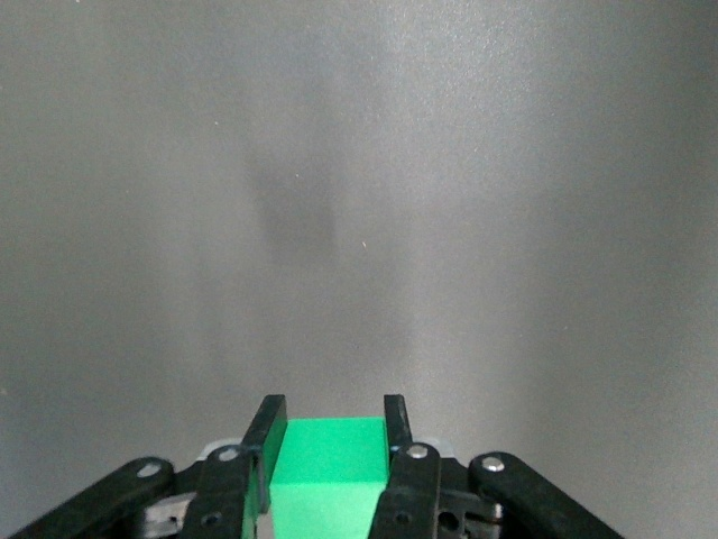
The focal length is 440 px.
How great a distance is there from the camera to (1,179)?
0.25 metres

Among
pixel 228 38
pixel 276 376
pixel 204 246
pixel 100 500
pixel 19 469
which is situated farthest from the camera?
pixel 19 469

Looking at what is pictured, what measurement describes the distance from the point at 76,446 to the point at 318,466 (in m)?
0.26

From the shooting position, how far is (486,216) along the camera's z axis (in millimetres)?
249

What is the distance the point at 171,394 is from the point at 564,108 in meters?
0.29

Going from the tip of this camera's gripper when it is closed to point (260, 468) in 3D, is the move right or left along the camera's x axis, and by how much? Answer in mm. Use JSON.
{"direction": "left", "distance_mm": 19}

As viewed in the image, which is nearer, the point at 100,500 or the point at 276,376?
the point at 100,500

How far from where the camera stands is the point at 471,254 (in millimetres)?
255

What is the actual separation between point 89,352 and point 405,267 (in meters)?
0.21

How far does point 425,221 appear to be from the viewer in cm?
25.0

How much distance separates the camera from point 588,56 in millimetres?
226

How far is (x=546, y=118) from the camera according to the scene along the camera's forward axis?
235mm

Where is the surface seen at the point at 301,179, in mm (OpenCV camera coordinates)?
(-34, -54, 245)

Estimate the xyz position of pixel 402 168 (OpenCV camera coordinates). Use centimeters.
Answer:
(2.2, -5.9, 24.3)

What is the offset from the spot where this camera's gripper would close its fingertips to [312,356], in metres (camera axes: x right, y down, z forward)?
(-0.021, -0.011, 0.109)

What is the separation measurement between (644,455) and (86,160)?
39.5cm

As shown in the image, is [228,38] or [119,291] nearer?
[228,38]

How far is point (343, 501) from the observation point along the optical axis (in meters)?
0.12

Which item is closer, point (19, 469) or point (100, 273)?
point (100, 273)

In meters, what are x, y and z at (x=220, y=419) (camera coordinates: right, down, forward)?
(-0.094, 0.096, 0.286)

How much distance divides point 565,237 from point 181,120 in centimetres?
22.7

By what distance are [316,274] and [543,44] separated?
17.4 cm

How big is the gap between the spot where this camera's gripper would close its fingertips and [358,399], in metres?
0.12

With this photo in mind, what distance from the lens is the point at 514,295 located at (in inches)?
10.30

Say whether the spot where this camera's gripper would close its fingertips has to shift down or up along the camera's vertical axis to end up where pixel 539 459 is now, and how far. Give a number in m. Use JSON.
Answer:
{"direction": "down", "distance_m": 0.063}

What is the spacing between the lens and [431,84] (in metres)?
0.23

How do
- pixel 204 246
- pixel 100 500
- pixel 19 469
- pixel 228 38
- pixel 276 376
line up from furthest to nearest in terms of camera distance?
pixel 19 469, pixel 276 376, pixel 204 246, pixel 228 38, pixel 100 500
